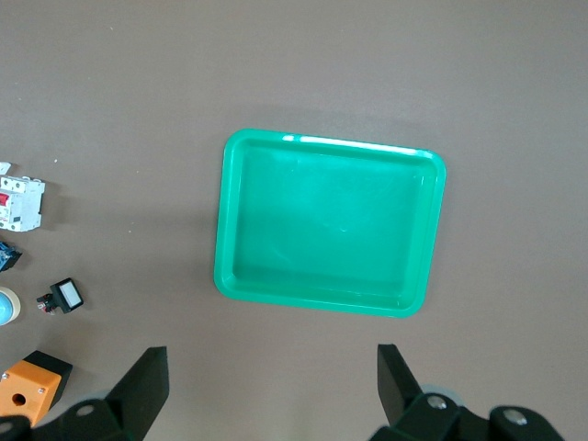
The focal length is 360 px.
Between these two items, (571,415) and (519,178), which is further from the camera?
(571,415)

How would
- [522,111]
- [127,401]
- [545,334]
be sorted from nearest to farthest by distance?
[127,401], [522,111], [545,334]

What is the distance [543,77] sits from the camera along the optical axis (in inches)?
20.78

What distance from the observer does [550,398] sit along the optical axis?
1.980 ft

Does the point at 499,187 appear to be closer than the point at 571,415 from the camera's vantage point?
Yes

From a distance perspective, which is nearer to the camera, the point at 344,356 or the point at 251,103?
the point at 251,103

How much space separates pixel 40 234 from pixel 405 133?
605 mm

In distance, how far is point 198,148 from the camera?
550mm

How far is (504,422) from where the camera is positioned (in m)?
0.093

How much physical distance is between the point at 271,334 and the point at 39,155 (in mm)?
469

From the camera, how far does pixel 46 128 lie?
54.9 cm

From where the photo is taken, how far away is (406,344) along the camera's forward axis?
1.943 ft

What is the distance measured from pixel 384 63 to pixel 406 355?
1.536ft

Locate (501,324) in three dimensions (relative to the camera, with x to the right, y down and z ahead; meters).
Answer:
(0.341, 0.171, 0.586)

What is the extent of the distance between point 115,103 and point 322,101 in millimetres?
317

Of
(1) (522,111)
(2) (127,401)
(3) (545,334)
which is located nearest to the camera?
(2) (127,401)

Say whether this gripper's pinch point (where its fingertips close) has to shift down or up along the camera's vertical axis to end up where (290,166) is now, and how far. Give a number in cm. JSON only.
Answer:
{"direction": "up", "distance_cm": 14.6}

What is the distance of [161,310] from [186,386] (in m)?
0.141

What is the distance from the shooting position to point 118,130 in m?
0.548

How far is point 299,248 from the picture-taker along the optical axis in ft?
1.878

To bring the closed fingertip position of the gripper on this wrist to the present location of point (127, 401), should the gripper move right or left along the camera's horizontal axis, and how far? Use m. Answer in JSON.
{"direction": "left", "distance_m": 0.044}

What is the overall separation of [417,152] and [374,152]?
6.3 centimetres

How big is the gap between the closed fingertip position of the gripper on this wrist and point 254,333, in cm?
45.2

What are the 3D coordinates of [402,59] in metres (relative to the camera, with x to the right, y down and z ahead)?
(0.159, -0.243, 0.527)

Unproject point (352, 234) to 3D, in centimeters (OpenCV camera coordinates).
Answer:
(8.9, 2.0, 56.8)

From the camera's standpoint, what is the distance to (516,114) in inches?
21.11

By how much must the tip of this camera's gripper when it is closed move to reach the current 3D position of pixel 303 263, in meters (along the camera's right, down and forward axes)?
(0.023, 0.007, 0.412)
